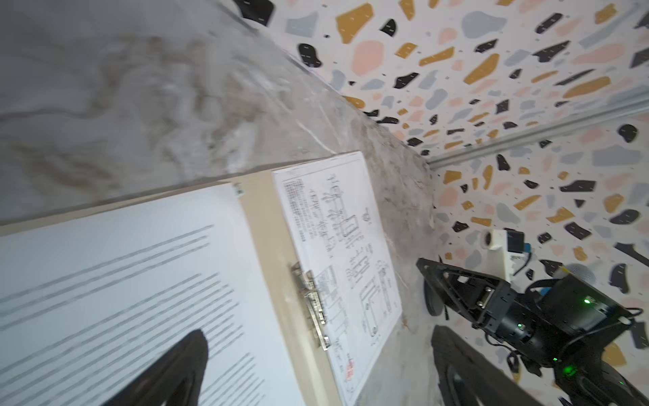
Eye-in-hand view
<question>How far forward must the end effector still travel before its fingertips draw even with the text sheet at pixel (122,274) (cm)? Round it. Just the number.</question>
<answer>6</answer>
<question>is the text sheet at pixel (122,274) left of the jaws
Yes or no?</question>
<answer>Yes</answer>
